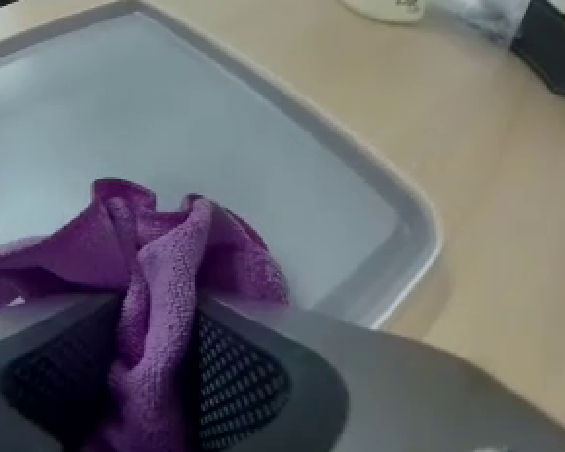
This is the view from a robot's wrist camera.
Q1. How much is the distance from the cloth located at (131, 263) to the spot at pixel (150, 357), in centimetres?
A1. They're about 3.1 cm apart.

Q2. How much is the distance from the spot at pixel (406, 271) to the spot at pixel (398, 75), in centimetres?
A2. They're about 23.0 cm apart.

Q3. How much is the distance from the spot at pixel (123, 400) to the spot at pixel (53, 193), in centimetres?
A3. They're about 11.8 cm apart.

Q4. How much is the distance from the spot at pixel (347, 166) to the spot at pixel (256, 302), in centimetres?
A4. They're about 11.4 cm apart.

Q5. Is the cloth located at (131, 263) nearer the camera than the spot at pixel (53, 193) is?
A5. Yes

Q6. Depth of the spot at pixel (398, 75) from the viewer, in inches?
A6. 11.4 in from the camera.

